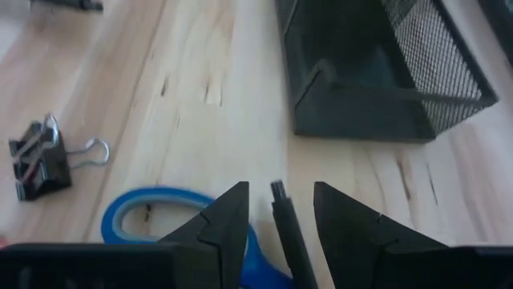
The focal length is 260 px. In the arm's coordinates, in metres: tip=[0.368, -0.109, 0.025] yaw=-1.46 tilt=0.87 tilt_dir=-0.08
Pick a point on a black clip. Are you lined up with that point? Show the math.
Black clip: at (40, 153)
Going straight down, the gripper lands at: (261, 211)
Error right in the picture: about -0.108 m
Error up in the picture: about 0.017 m
Picture right, in the arm's axes = (cos(yaw), sin(yaw)) = (cos(-1.46), sin(-1.46)) = (0.111, -0.994)
Picture up, in the arm's axes = (-sin(yaw), cos(yaw)) = (0.994, 0.111)
Move = error right * picture right + error up * picture up = -0.108 * (0.111, -0.994) + 0.017 * (0.994, 0.111) = (0.005, 0.109) m
New position = tip + move = (0.368, -0.109) + (0.005, 0.109) = (0.373, 0.000) m
Distance to move = sqrt(0.005^2 + 0.109^2) = 0.109 m
Lined up (within 0.02 m)? 0.109 >= 0.02, so no
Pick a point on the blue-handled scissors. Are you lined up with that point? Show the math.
Blue-handled scissors: at (260, 277)
Going straight down, the gripper lands at: (261, 211)
Error right in the picture: about -0.004 m
Error up in the picture: about -0.033 m
Picture right, in the arm's axes = (cos(yaw), sin(yaw)) = (cos(-1.46), sin(-1.46)) = (0.111, -0.994)
Picture up, in the arm's axes = (-sin(yaw), cos(yaw)) = (0.994, 0.111)
Move = error right * picture right + error up * picture up = -0.004 * (0.111, -0.994) + (-0.033) * (0.994, 0.111) = (-0.033, 0.000) m
New position = tip + move = (0.368, -0.109) + (-0.033, 0.000) = (0.335, -0.109) m
Distance to move = sqrt((-0.033)^2 + 0.000^2) = 0.033 m
Lined up (within 0.02 m)? 0.033 >= 0.02, so no
